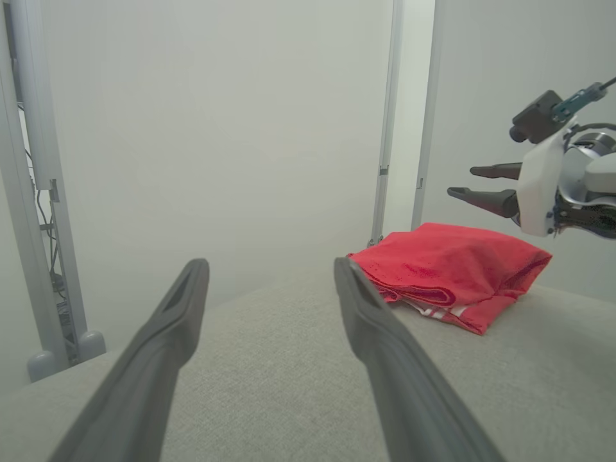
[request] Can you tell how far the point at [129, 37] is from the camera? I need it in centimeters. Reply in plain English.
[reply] The distance between the lens and the point at [129, 37] is 47.3 cm.
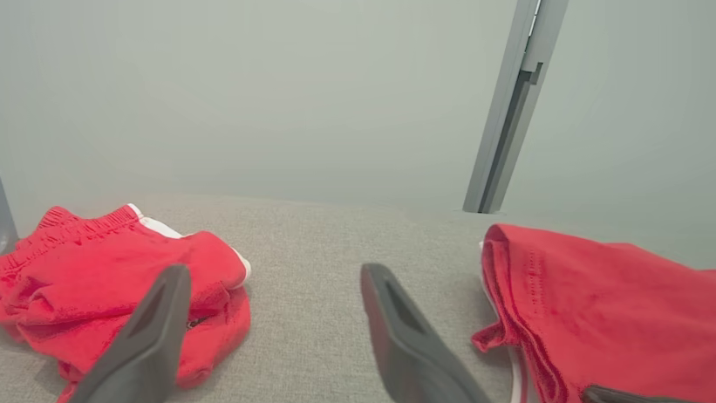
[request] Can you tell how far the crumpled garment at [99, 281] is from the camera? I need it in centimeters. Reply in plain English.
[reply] The distance between the lens and the crumpled garment at [99, 281] is 22.5 cm.
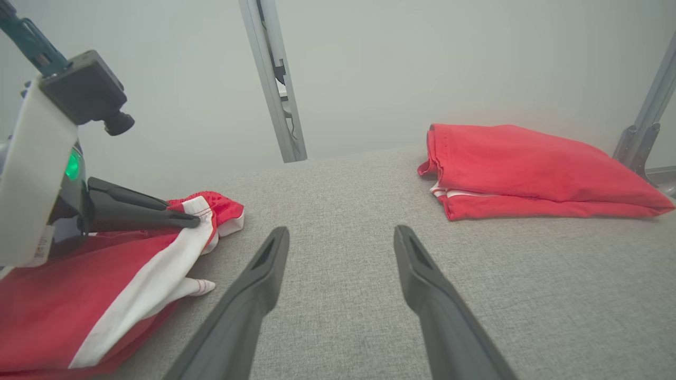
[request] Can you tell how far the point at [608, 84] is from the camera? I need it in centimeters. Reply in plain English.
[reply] The distance between the lens and the point at [608, 84] is 68.5 cm.
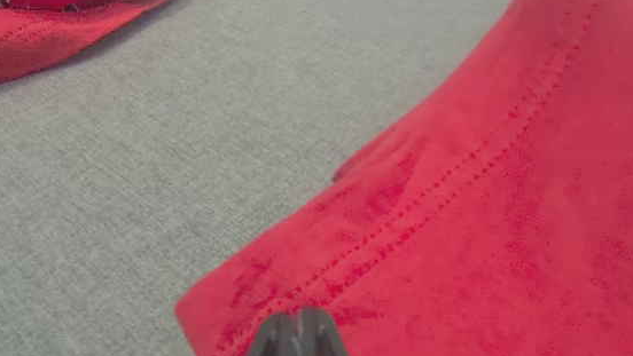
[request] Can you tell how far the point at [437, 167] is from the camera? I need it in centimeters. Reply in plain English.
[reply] The distance between the lens and the point at [437, 167] is 12.0 cm.
